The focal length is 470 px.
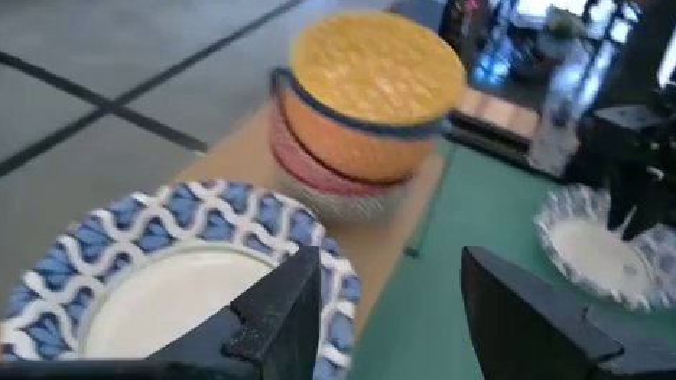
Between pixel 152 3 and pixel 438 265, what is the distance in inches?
114.78

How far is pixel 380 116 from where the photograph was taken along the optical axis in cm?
30.0

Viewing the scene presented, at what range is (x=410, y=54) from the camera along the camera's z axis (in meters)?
0.360

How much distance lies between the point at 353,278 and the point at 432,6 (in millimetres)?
3105

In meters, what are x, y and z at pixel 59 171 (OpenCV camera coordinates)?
(-1.004, -0.068, 1.702)

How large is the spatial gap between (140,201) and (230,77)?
2.062 meters

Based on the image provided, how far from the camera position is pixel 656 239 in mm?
635

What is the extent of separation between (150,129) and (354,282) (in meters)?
1.863

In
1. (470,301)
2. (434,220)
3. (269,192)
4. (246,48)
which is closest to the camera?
(470,301)

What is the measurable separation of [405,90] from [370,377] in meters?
0.291

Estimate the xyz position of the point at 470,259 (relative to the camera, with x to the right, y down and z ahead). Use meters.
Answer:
(0.028, 0.015, 0.100)

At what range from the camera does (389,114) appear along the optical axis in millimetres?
303

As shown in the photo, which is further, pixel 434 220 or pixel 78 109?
pixel 78 109

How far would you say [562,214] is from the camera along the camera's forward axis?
2.134 ft

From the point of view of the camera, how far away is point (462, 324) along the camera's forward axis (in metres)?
0.537

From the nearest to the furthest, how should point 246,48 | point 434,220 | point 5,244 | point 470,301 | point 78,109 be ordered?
point 470,301
point 434,220
point 5,244
point 78,109
point 246,48

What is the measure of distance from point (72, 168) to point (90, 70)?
2.389ft

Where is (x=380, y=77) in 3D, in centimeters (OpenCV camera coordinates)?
(3.4, -8.9, 36.8)

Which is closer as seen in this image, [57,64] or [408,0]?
[57,64]

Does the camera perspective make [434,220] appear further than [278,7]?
No

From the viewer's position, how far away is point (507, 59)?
7.885 ft

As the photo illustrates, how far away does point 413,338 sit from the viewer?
1.687 ft

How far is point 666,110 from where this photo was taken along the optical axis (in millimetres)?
418
